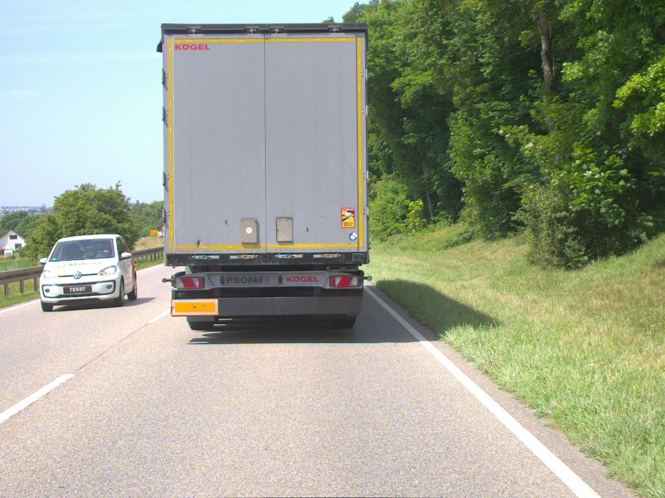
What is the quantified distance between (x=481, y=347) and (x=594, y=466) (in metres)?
7.28

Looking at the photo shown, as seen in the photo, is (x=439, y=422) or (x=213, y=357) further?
(x=213, y=357)

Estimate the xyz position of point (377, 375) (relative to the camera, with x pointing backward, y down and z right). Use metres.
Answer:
(-14.20, 1.25, 0.44)

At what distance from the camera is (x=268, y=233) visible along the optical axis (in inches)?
672

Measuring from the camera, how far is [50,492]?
26.6ft

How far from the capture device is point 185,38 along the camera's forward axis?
1700cm

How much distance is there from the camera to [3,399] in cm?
1266

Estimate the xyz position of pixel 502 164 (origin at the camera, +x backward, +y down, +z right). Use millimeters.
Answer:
(-58420, -3438, 6983)

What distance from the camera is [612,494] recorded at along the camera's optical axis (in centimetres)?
813

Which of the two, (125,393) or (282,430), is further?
(125,393)

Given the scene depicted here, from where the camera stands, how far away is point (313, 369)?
14.9 m

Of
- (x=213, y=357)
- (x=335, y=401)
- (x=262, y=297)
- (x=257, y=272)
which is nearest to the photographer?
(x=335, y=401)

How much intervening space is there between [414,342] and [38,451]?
27.8 feet

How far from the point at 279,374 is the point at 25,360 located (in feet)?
12.2

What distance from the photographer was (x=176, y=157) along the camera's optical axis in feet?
56.0

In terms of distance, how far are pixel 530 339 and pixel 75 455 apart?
28.3ft

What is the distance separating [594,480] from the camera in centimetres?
845

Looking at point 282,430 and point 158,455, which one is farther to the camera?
point 282,430

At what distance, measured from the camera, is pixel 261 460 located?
9.14 meters

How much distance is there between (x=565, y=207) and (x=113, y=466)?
28336 mm

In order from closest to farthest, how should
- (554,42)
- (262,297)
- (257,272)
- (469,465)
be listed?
(469,465), (262,297), (257,272), (554,42)

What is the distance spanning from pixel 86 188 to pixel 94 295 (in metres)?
42.4

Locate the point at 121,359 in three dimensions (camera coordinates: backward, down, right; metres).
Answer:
(-16.11, 1.24, -2.38)
